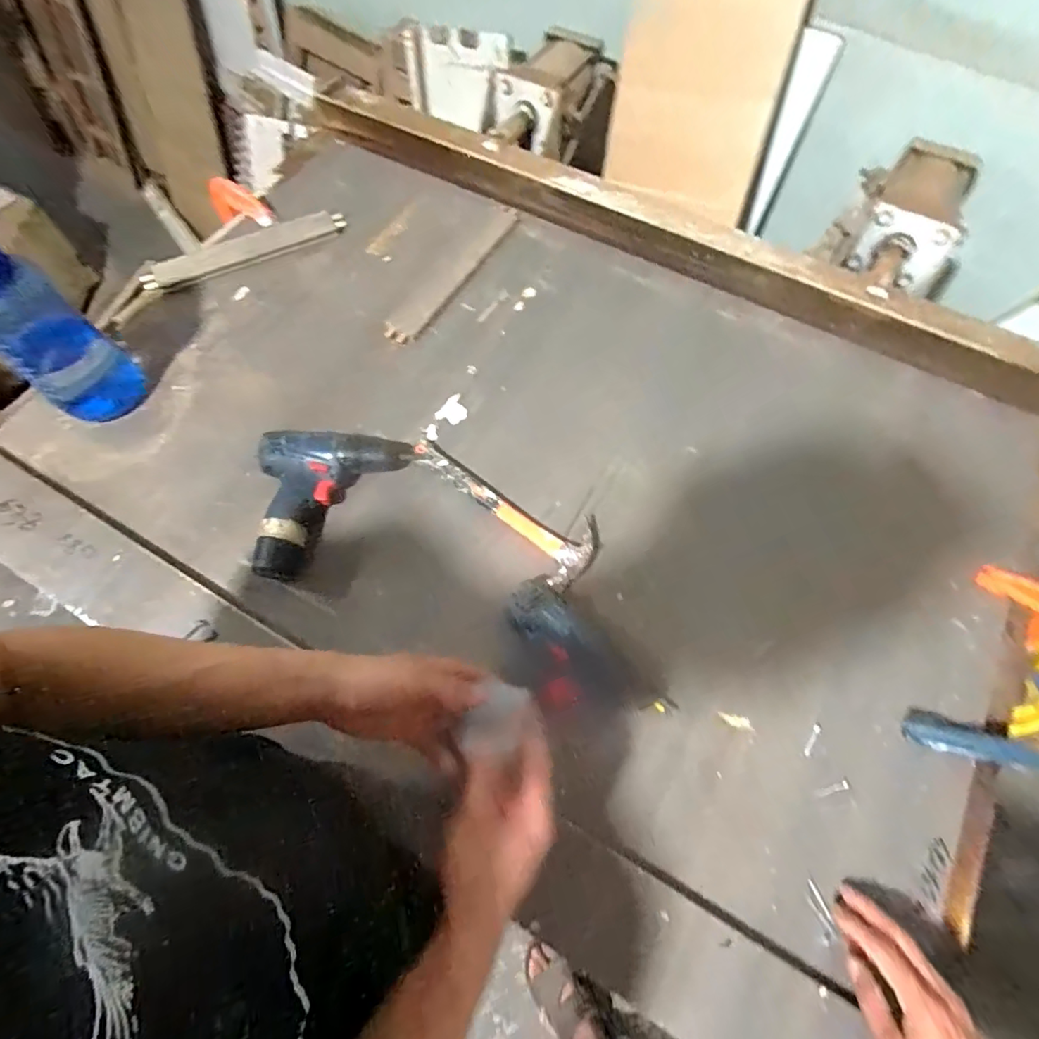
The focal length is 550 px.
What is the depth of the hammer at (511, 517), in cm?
68.9
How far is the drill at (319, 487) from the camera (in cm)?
67.0
